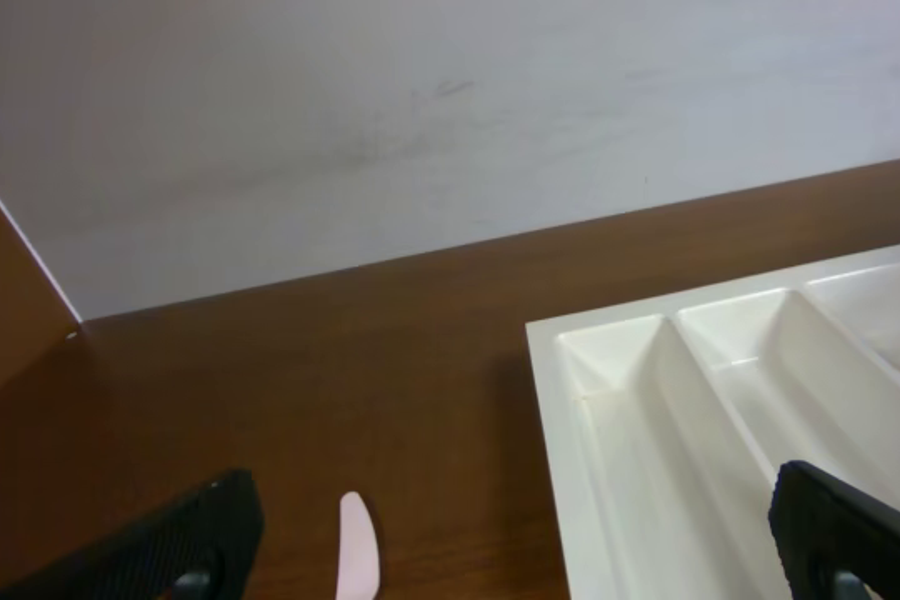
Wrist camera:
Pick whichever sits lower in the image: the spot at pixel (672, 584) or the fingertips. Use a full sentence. In the image, the spot at pixel (672, 584) appears lower than the fingertips.
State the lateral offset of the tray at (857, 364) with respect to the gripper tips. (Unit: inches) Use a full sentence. The TCP must translate sideways to align with the tray at (857, 364), by 7.0 inches right.
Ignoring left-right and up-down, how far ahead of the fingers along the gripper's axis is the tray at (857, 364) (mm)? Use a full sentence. The forward distance from the fingertips along the approach axis to the tray at (857, 364) is 170 millimeters.
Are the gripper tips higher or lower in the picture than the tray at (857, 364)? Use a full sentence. In the picture, the gripper tips appear lower than the tray at (857, 364).
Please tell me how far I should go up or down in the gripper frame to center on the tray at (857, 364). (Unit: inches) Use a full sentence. In the gripper's own frame, the vertical correction needed to align with the tray at (857, 364) is 3.2 inches down.
